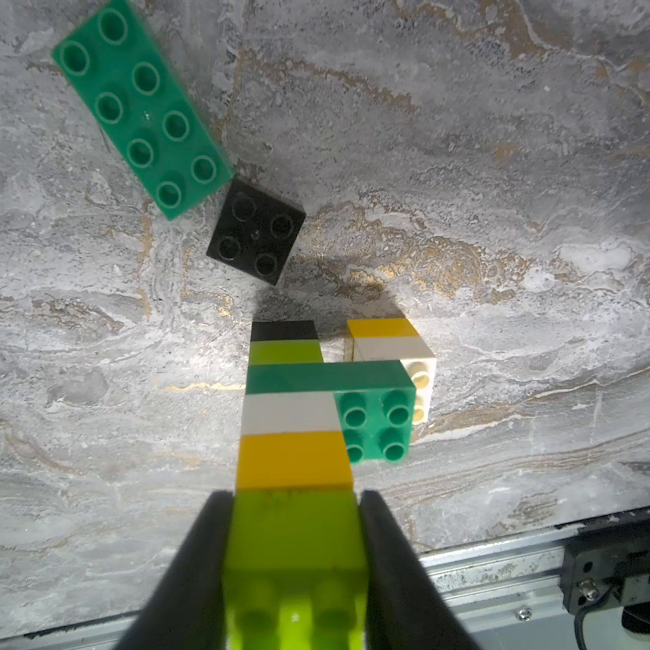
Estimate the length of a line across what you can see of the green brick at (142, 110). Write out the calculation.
Actual size ≈ 3.1 cm
Edges: (107, 135), (179, 85)
Size in the image = √((179 - 107)² + (135 - 85)²) = 88 px
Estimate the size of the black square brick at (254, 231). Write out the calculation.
Actual size ≈ 3.1 cm
Edges: (238, 269), (270, 196)
Size in the image = √((270 - 238)² + (269 - 196)²) = 80 px
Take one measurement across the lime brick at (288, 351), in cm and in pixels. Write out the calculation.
Actual size ≈ 3.0 cm
Edges: (249, 353), (320, 350)
Size in the image = √((320 - 249)² + (353 - 350)²) = 71 px
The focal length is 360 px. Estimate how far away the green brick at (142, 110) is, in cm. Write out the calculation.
Distance = focal length × actual size / size in the image = 360 × 3.1 / 88 = 12.7 cm
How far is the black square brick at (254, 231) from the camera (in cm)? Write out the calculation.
Distance = focal length × actual size / size in the image = 360 × 3.1 / 80 = 13.9 cm
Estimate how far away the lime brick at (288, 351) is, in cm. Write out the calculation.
Distance = focal length × actual size / size in the image = 360 × 3.0 / 71 = 15.2 cm
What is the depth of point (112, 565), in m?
0.241
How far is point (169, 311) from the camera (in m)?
0.177
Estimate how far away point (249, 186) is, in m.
0.141
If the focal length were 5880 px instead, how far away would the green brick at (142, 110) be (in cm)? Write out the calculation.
Distance = focal length × actual size / size in the image = 5880 × 3.1 / 88 = 207.1 cm
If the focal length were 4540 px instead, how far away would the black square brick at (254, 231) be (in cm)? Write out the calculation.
Distance = focal length × actual size / size in the image = 4540 × 3.1 / 80 = 175.9 cm
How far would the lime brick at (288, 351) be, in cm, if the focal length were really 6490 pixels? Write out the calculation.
Distance = focal length × actual size / size in the image = 6490 × 3.0 / 71 = 274.2 cm
